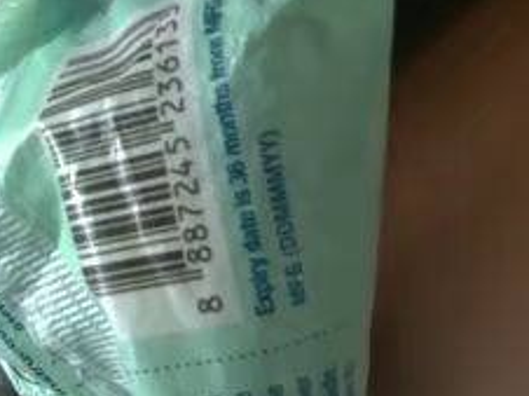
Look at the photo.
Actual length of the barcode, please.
28mm
